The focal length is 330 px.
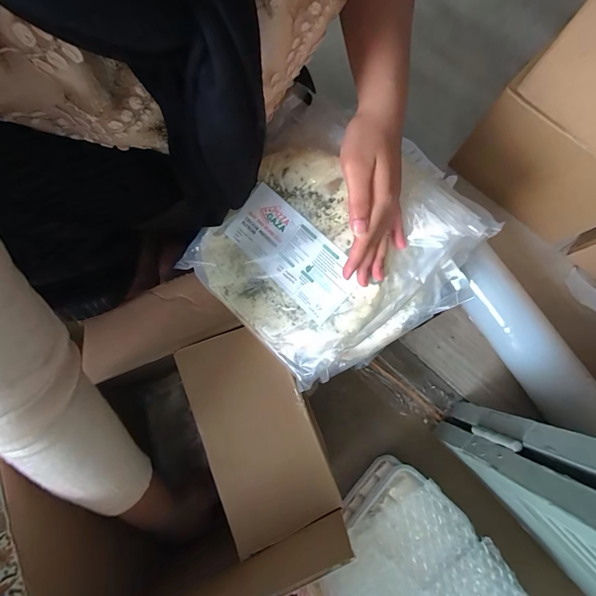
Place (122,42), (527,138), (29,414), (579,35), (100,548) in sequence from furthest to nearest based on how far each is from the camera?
(527,138) → (579,35) → (100,548) → (29,414) → (122,42)

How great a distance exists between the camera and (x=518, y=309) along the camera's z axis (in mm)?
468

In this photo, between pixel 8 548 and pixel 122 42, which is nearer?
pixel 122 42

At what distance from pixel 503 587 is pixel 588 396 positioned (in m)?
0.255

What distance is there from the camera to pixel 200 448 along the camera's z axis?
456mm

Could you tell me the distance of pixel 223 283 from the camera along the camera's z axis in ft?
1.214

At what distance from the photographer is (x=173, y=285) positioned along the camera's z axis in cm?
44.1

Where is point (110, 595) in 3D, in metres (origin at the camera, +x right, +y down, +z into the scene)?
(-0.163, 0.258, 0.284)

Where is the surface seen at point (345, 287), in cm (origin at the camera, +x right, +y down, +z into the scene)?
(4.8, -1.0, 32.8)

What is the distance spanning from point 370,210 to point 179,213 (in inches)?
12.47

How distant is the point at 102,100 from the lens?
0.602 ft

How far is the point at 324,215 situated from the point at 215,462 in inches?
10.74

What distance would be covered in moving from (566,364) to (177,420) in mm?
547

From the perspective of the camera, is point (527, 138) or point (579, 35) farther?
point (527, 138)

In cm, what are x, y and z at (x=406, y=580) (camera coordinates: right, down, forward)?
(12.4, 32.2, 37.2)

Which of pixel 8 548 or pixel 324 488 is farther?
pixel 8 548

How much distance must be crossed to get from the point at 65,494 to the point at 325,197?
13.32 inches

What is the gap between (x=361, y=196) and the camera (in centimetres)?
25.6

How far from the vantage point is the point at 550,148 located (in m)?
0.437

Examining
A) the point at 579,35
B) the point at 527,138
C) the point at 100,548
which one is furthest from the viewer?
the point at 527,138

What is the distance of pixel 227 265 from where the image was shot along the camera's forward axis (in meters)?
0.366

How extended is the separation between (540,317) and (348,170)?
0.391 meters

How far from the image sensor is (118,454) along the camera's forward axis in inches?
10.95
